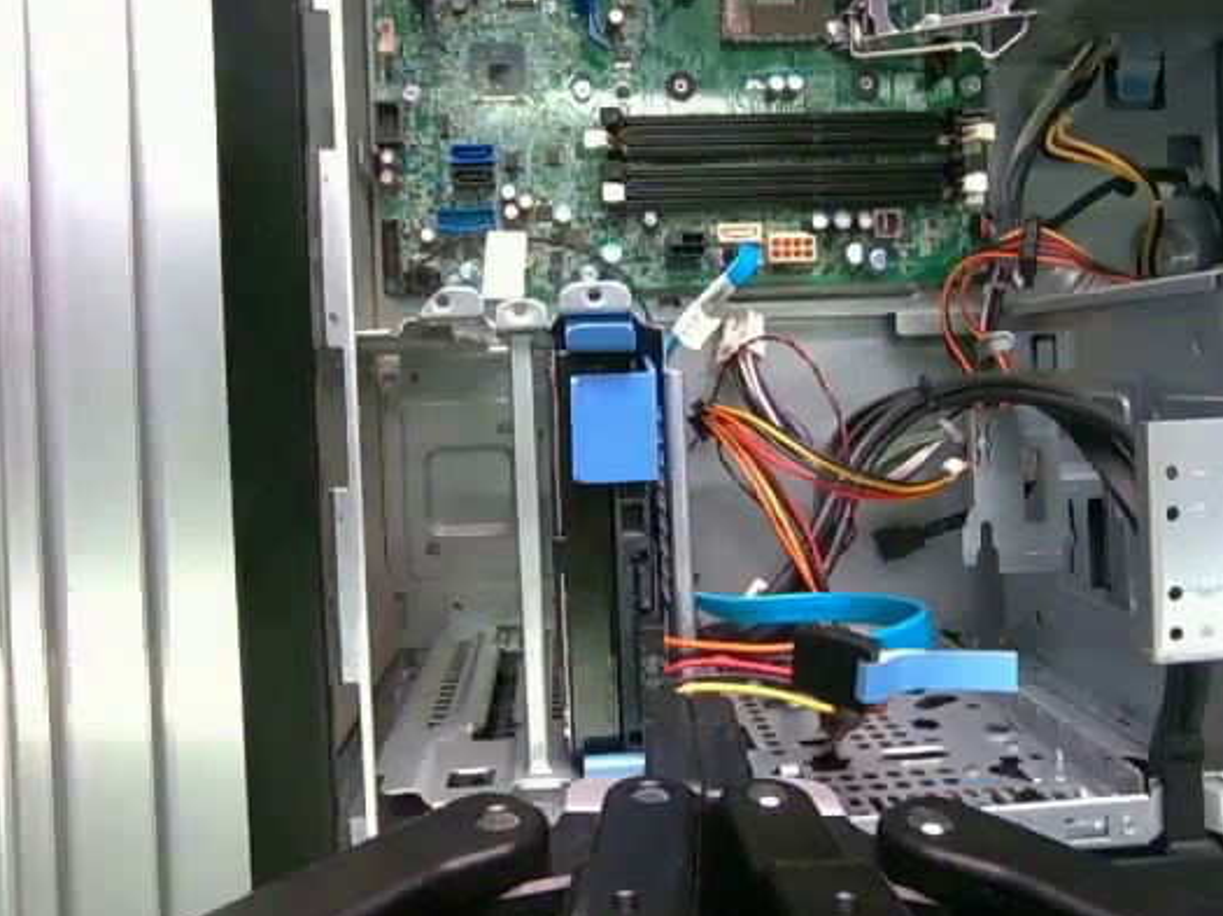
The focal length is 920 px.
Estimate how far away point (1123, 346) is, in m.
0.29
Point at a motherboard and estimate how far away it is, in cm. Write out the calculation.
Location: (618, 71)
Endpoints: (376, 52), (974, 52)
Span in the image = 974 − 376 = 598 px
True span ≈ 23.5 cm
Depth = focal length × true span / span in the image = 920 × 23.5 / 598 = 36.2 cm
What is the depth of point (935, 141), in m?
0.36
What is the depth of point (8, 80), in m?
0.36
